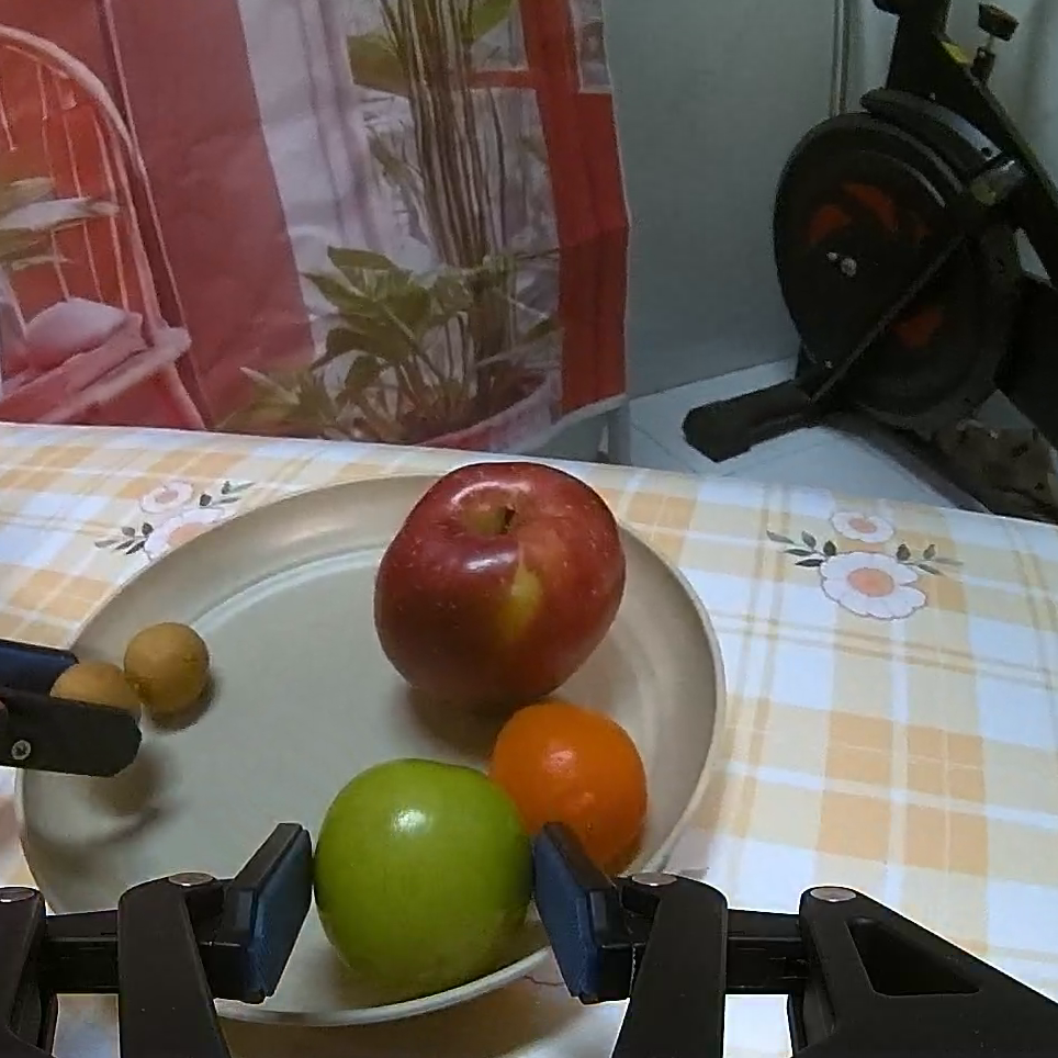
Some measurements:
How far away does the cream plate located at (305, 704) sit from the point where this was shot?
roughly 24.3 cm
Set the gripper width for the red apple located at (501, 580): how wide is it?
roughly 5.8 cm
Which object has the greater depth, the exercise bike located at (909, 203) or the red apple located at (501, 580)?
the exercise bike
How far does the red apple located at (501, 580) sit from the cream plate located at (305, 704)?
roughly 8.1 cm
